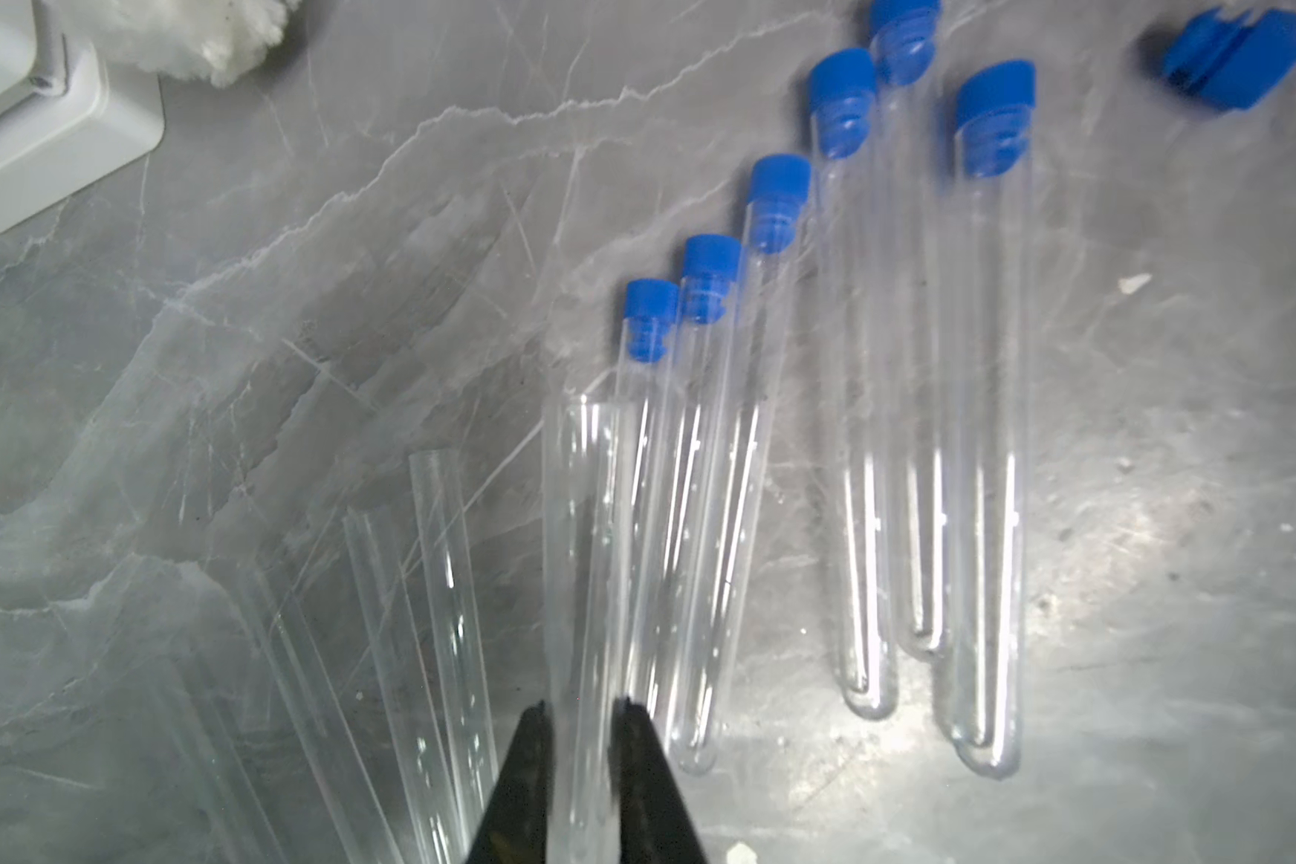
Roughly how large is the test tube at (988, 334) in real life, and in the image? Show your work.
Actual size ≈ 16.3 cm
Opposite edges: (981, 773), (993, 66)
Size in the image = √((993 − 981)² + (773 − 66)²) = 707 px
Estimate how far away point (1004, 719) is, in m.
0.127
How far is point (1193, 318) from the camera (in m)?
0.117
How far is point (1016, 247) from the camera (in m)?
0.127
